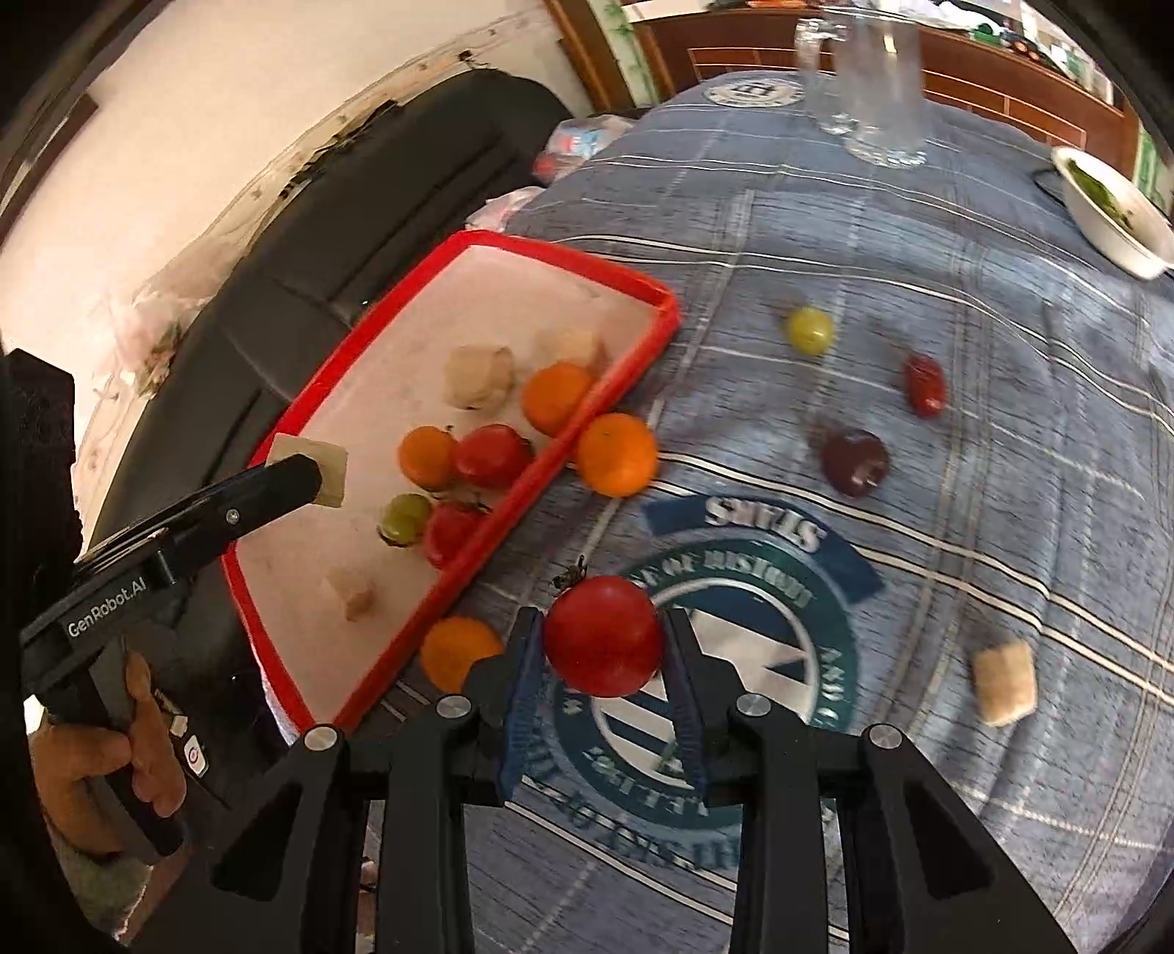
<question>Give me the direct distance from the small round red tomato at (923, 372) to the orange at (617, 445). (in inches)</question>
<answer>My estimate is 5.7 inches.</answer>
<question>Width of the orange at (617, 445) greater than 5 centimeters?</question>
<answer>Nope.</answer>
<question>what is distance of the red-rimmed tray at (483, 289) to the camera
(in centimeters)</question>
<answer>Close to 28.8 centimeters.</answer>
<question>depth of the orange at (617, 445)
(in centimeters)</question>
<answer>Roughly 18.5 centimeters.</answer>
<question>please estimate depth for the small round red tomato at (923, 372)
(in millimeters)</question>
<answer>The small round red tomato at (923, 372) sits about 158 millimeters away.</answer>
